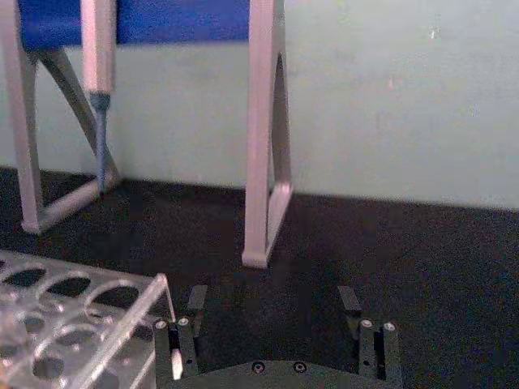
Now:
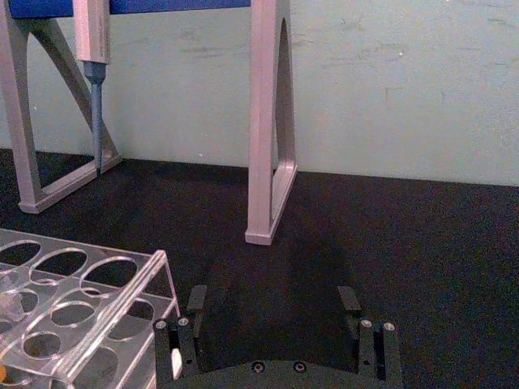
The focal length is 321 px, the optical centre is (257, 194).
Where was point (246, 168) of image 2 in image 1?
[242, 191]
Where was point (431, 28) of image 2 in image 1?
[418, 60]
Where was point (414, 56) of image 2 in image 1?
[404, 85]
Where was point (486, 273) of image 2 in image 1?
[475, 295]
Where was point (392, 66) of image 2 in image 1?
[384, 93]
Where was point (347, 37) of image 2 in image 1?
[340, 67]
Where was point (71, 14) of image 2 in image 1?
[79, 46]
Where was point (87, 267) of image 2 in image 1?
[91, 291]
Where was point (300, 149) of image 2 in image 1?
[295, 172]
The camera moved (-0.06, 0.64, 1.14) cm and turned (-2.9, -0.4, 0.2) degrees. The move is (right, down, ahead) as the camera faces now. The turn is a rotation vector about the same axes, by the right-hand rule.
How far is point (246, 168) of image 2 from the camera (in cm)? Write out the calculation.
Match in image 1: (242, 191)
Lens distortion: small
Corrected for the turn = (242, 191) rotated by (2.9, 0.4, -0.2) degrees = (244, 175)
Parallax in y = 175 - 168 = 7 px, too small to triangulate
Estimated depth ≈ 46.8 cm
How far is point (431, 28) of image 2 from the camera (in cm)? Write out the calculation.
Match in image 1: (418, 60)
Lens distortion: small
Corrected for the turn = (418, 60) rotated by (2.9, 0.4, -0.2) degrees = (424, 39)
Parallax in y = 39 - 28 = 11 px
Pixels from centre = 39 - 194 = -155 px
Depth = (focal length × move down - pixels from centre × move ahead) / parallax = (321 × 0.64 - (-155) × 1.14) / 11 = (205.44 - (-176.7)) / 11 = 382.14 / 11 = 34.7 cm
